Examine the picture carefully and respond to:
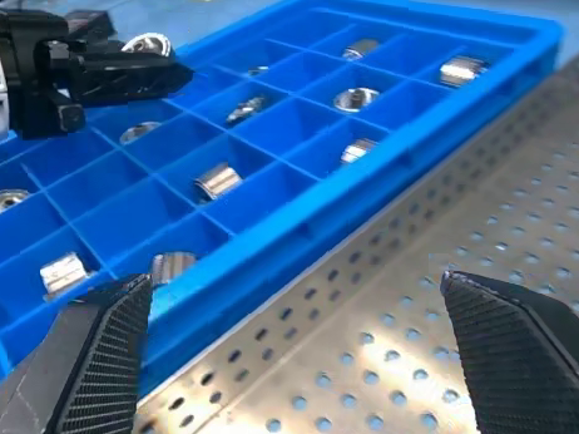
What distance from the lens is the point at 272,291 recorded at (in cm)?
24.3

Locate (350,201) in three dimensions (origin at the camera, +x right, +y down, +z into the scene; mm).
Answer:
(31, -8, 260)

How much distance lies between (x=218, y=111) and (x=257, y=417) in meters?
0.234

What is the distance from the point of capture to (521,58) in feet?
1.088

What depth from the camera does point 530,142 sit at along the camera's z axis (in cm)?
33.2

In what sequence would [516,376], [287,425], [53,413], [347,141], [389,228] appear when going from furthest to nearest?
[347,141] > [389,228] > [287,425] > [516,376] > [53,413]

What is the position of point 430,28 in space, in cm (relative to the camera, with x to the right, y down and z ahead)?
(10.6, -14.2, 38.9)

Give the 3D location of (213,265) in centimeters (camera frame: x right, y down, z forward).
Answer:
(-3.4, 2.2, 21.9)

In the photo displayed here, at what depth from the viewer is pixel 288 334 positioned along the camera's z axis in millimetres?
232

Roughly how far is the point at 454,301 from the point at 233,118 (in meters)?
0.294

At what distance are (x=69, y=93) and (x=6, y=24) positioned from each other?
4.6 centimetres

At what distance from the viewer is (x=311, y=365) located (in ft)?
0.755

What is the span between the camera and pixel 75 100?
27.7cm

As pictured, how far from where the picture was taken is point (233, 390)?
218 millimetres

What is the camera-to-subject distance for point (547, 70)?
35.0cm

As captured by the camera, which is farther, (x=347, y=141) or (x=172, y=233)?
(x=347, y=141)

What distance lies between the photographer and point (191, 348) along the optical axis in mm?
220

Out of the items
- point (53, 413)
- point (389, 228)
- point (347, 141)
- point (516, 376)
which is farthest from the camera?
point (347, 141)

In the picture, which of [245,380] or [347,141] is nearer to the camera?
[245,380]

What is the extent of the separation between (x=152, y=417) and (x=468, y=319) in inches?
5.63

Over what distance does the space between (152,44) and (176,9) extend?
1.614 ft

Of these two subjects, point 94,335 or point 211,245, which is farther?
point 211,245

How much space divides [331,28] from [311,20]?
0.022m
